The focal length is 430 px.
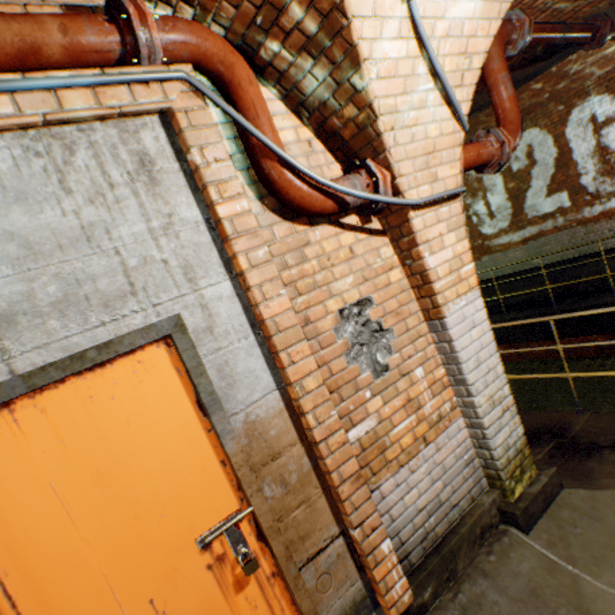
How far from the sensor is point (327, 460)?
2.41 metres

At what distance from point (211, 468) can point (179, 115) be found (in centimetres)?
181

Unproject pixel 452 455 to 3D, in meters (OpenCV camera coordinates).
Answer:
(1.12, 1.15, 3.19)

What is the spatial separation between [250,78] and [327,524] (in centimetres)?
258

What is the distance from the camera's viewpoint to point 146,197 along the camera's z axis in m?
2.22

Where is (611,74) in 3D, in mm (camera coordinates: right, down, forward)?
(6549, -4943, 9557)

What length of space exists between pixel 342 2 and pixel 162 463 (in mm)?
2418

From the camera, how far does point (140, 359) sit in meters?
2.09

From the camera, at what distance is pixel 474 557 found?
299 centimetres

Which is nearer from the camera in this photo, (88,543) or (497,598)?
(88,543)

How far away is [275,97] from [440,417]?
250 cm

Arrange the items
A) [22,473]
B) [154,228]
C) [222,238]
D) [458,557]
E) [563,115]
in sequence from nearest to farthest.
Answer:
[22,473] → [154,228] → [222,238] → [458,557] → [563,115]

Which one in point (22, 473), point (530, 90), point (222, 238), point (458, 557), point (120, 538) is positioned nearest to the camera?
point (22, 473)

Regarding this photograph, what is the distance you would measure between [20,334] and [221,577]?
4.90 feet

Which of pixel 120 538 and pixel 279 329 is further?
pixel 279 329

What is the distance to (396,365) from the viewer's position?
9.95ft

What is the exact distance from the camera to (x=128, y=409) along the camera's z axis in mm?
2017

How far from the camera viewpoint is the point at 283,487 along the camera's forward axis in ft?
7.64

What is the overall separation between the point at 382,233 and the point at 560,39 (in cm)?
367

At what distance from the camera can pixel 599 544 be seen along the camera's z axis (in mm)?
2944

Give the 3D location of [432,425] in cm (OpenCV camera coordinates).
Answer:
(94, 90, 313)

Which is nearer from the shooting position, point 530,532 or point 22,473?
point 22,473

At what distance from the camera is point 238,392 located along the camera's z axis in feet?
7.52
